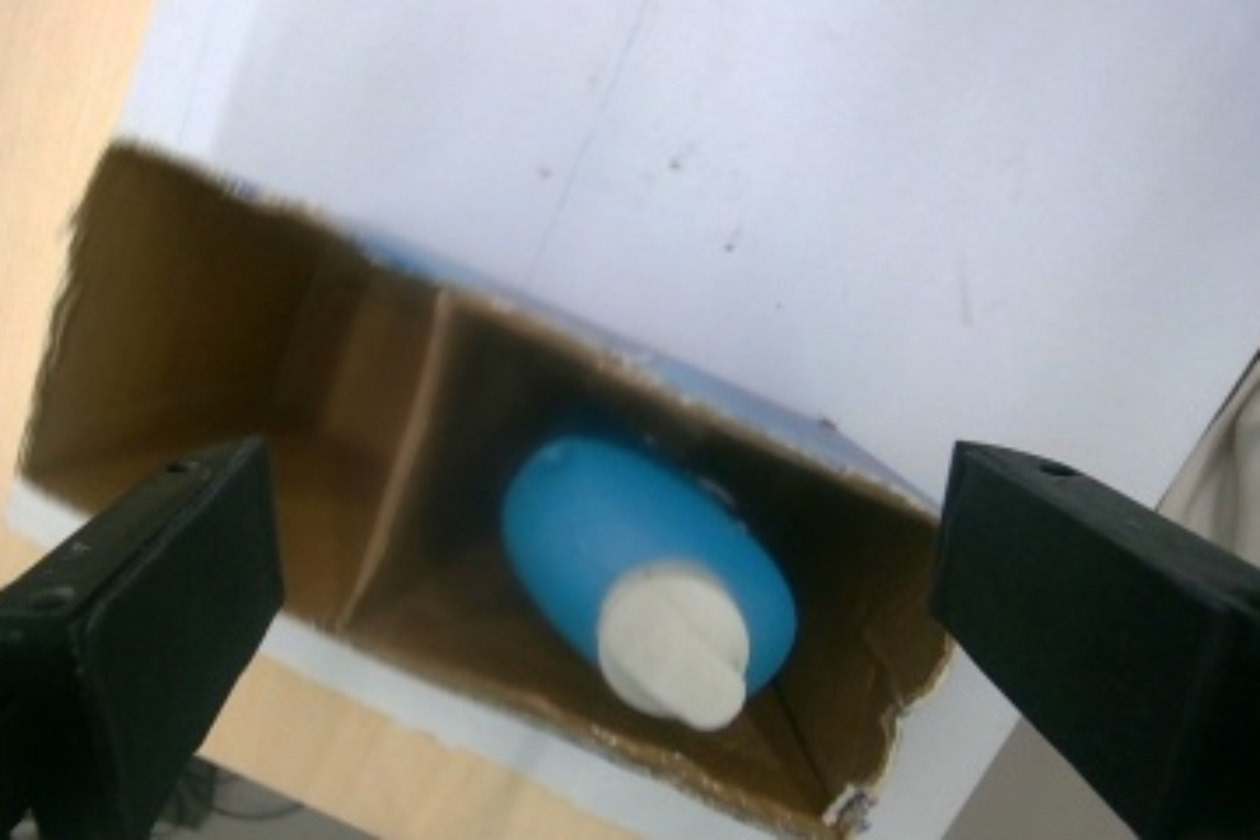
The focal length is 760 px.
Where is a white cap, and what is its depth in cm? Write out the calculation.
Position in the image: (670, 631)
Edges: (673, 561), (673, 715)
Size in the image = 715 - 561 = 154 px
Physical size: about 3.3 cm
Distance = focal length * physical size / size in the image = 760 * 3.3 / 154 = 16.3 cm
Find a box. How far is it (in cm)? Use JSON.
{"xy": [243, 327], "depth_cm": 31.1}
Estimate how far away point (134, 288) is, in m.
0.232
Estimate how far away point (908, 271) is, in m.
0.326
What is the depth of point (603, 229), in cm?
33.6
